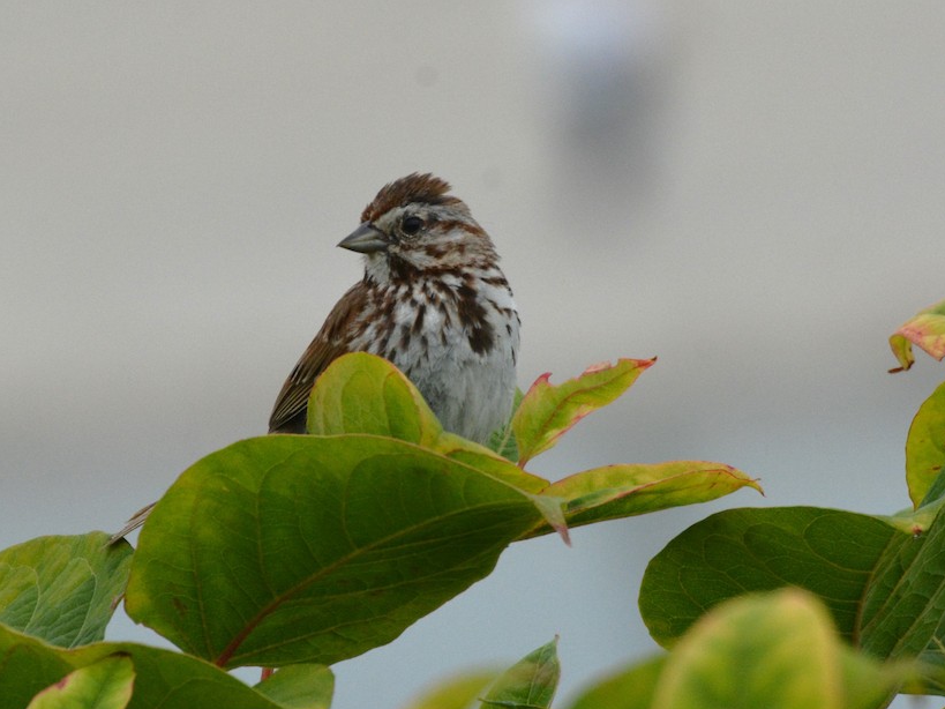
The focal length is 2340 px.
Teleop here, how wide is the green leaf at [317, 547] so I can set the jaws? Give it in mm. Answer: approx. 53 millimeters
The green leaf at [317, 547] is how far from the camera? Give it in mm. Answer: approx. 544 millimeters
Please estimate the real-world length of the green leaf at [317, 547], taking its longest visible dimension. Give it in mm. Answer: approx. 96 millimeters
